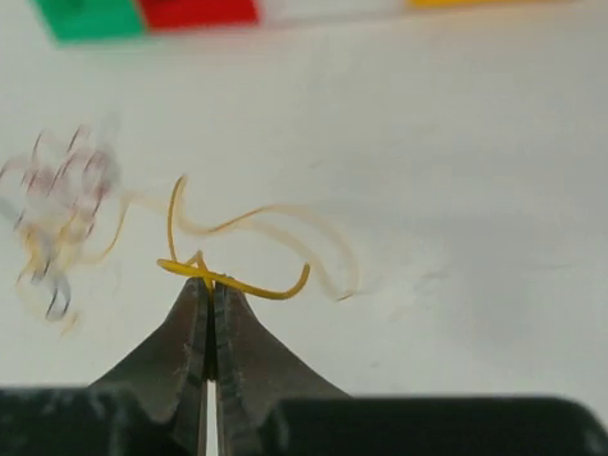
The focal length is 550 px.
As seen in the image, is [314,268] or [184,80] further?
[184,80]

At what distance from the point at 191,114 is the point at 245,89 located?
61 millimetres

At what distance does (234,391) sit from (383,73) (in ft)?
1.409

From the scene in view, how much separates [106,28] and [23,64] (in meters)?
0.151

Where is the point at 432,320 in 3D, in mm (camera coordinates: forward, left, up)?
(452, -97, -72)

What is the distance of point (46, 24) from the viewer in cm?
54.0

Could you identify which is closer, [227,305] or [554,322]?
[227,305]

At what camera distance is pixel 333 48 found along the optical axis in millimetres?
486

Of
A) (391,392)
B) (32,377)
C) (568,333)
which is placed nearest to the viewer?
(568,333)

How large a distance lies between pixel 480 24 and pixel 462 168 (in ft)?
0.367

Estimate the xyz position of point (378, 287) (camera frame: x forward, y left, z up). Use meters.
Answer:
(0.466, -0.058, -0.048)

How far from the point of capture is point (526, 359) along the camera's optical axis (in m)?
0.431

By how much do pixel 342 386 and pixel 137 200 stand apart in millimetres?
266

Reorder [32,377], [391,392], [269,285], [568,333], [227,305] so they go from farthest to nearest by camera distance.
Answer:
1. [32,377]
2. [269,285]
3. [391,392]
4. [568,333]
5. [227,305]

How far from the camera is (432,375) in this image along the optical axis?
1.479 feet

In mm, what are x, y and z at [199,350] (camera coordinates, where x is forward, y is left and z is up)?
(95, 18, -21)

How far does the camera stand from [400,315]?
460mm

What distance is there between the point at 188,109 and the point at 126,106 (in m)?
0.077

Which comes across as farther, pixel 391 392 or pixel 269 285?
pixel 269 285

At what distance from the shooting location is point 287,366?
0.283ft

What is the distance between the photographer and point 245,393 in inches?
2.87

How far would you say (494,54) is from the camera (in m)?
0.446

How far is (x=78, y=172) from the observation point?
22.49 inches
